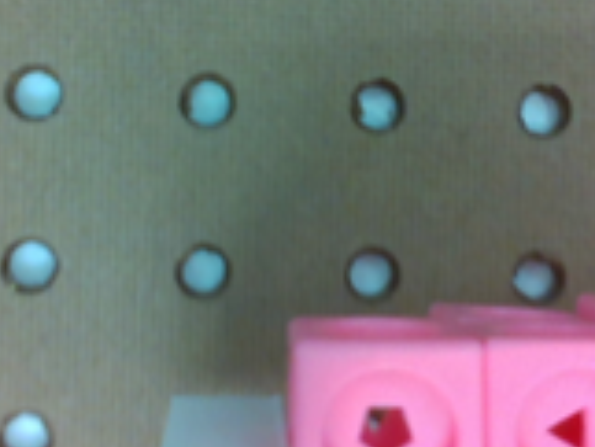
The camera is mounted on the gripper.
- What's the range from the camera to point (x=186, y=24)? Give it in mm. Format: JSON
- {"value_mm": 164}
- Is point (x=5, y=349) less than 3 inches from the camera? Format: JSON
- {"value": false}
